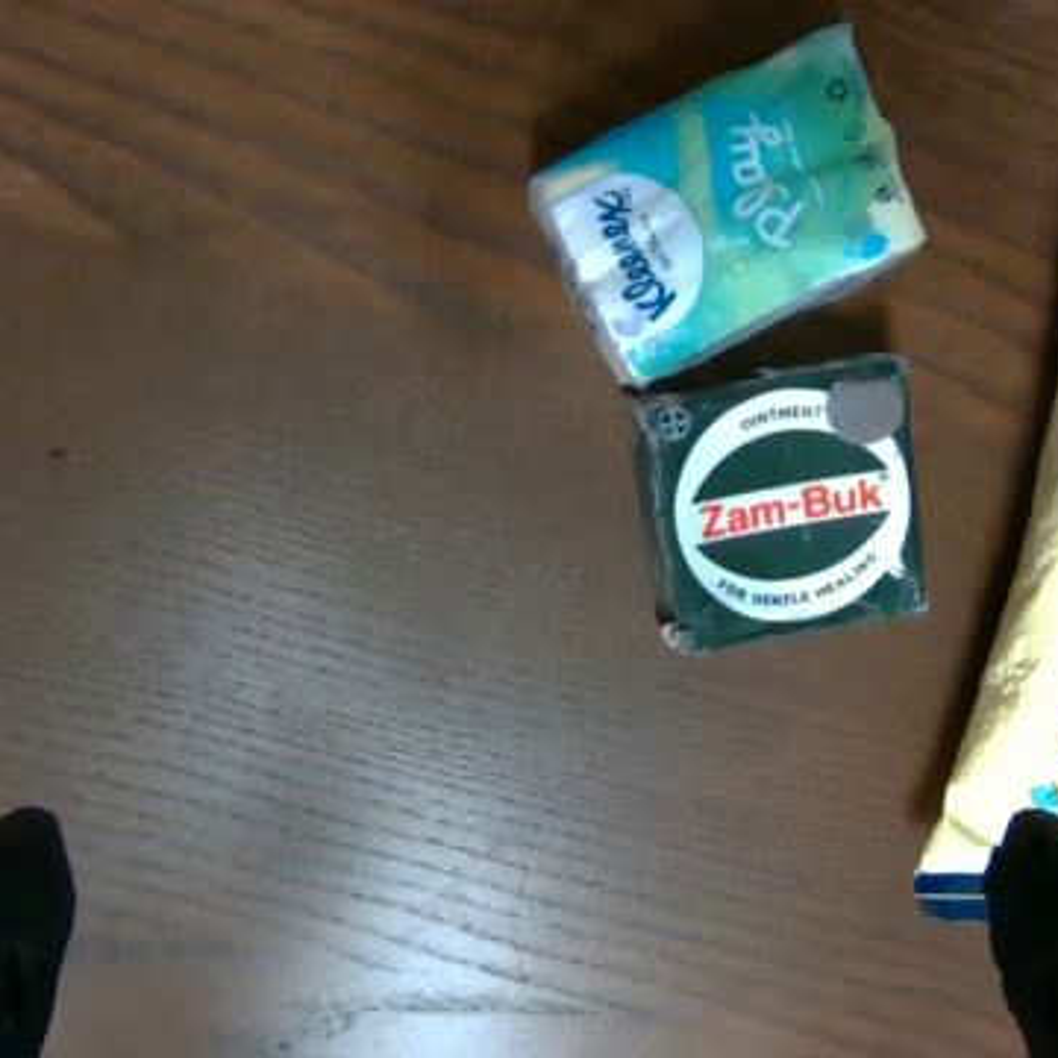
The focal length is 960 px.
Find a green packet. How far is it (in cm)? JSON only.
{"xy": [727, 210], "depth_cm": 20.3}
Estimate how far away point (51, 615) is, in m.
0.248
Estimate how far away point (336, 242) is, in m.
0.233
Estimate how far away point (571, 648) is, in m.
0.255
